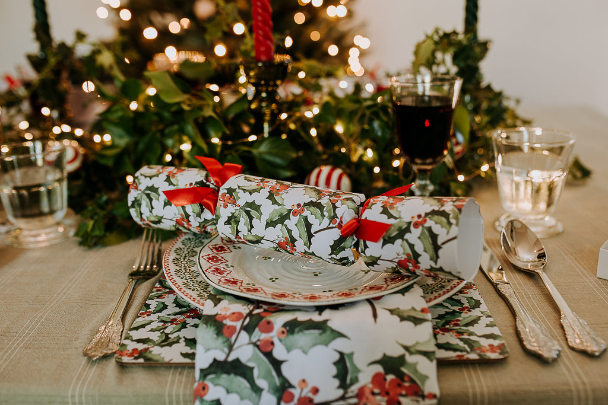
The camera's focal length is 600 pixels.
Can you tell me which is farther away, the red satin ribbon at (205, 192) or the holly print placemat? The red satin ribbon, I'd say.
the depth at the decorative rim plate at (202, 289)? The depth is 49 centimetres.
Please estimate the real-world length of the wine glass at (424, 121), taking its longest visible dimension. around 13 centimetres
